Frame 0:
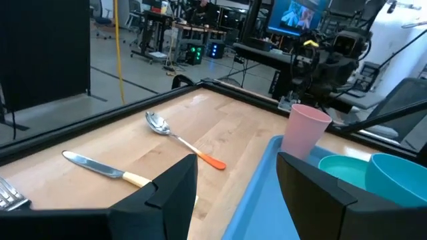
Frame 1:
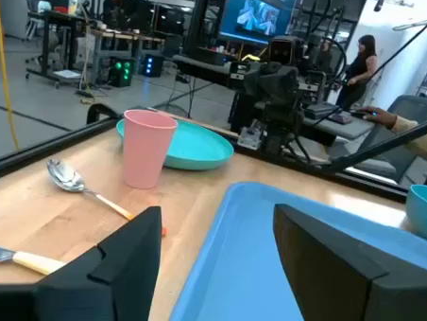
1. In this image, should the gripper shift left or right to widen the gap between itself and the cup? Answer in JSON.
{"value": "right"}
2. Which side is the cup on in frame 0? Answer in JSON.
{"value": "right"}
